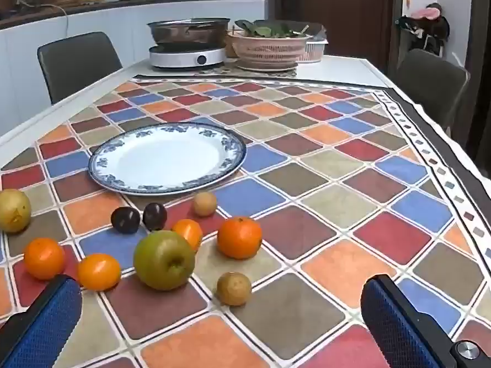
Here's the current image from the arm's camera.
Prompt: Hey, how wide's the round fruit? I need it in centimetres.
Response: 4.8 cm

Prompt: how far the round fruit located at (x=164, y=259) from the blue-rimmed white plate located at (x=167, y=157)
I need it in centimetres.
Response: 24.3 cm

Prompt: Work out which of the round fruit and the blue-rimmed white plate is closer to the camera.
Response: the round fruit

